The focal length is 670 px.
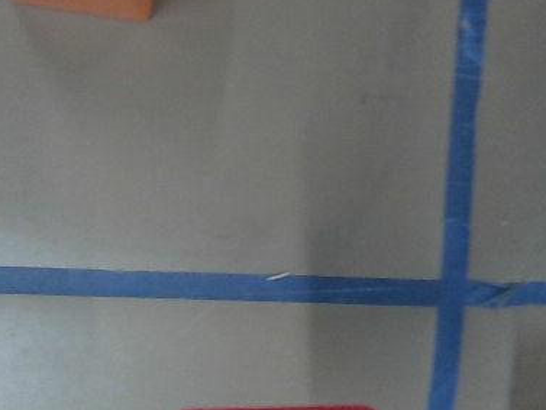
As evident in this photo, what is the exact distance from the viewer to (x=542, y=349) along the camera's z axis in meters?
0.252

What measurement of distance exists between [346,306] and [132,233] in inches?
3.23

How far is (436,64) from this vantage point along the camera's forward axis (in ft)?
0.803

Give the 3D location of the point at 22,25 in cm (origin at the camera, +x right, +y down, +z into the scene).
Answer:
(-8.7, -6.2, 23.3)

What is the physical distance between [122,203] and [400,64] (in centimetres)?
10.9

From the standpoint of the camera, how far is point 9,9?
0.233 metres

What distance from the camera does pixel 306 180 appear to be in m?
0.243

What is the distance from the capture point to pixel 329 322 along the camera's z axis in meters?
0.245

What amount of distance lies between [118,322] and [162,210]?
44 millimetres

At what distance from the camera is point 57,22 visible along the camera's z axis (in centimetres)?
23.4

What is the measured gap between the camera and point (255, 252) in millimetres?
243

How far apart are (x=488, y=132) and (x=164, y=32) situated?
0.119 metres

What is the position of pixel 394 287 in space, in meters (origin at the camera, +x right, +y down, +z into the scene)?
(0.044, 0.030, 0.247)

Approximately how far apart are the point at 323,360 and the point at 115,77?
0.126 m

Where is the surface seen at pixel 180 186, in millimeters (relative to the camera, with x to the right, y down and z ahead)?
(-33, -7, 240)

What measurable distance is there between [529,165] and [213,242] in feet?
0.381

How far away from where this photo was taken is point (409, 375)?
9.78 inches

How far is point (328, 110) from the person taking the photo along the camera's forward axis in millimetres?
243
